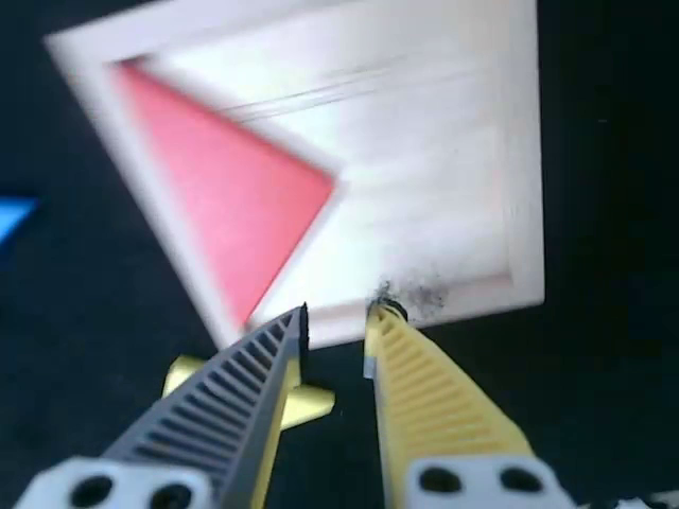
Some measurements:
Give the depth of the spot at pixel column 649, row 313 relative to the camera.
Close to 19.0 centimetres.
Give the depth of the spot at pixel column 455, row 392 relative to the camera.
Close to 9.7 centimetres.
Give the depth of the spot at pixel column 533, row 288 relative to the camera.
Close to 18.3 centimetres.
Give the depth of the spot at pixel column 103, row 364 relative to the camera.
Close to 20.6 centimetres.
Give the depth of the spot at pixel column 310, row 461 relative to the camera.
Close to 23.0 centimetres.
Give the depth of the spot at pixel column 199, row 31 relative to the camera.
Close to 14.2 centimetres.
